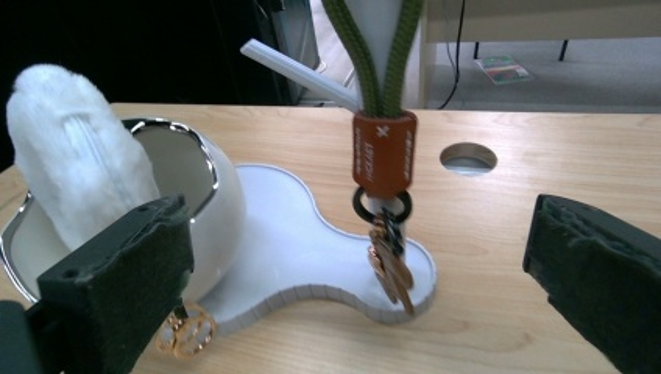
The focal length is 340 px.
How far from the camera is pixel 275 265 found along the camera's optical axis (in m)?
0.241

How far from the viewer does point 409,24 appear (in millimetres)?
104

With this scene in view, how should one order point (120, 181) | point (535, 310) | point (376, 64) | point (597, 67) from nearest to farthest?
point (376, 64), point (120, 181), point (535, 310), point (597, 67)

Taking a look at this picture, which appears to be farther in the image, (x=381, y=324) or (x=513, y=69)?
(x=513, y=69)

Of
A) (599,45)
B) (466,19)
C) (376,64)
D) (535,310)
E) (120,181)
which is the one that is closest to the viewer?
(376,64)

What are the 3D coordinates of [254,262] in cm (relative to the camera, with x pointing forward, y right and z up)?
(24.5, -5.4, -5.5)

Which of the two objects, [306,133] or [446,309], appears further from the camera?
[306,133]

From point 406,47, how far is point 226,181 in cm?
13.4

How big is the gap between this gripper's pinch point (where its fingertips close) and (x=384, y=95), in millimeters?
40

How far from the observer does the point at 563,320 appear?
0.197 metres

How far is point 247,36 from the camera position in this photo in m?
1.306

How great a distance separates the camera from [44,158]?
5.55 inches

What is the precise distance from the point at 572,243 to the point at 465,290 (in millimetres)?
165

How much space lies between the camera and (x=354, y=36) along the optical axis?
10.8cm

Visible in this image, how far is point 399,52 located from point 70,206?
13.7 centimetres

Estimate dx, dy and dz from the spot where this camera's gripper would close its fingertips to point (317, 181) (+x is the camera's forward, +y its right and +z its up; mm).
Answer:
(210, -21, 11)

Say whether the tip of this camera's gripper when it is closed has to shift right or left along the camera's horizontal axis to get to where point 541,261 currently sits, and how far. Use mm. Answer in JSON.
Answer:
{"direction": "right", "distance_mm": 41}

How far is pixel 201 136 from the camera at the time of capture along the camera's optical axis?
0.687 feet

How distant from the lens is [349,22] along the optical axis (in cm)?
10.6

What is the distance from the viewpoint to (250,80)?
1.392m

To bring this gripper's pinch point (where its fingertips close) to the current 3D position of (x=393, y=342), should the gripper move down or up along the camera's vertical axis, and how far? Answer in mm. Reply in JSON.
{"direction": "down", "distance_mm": 87}

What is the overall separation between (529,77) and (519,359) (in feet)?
6.019

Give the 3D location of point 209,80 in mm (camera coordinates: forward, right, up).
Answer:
(1346, -478, 424)

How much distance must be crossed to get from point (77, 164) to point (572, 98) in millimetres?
1816

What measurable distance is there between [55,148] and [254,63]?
134.6 cm

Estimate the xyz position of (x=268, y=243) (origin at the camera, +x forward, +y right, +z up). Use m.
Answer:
(0.256, -0.046, -0.043)

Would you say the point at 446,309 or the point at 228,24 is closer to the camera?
the point at 446,309
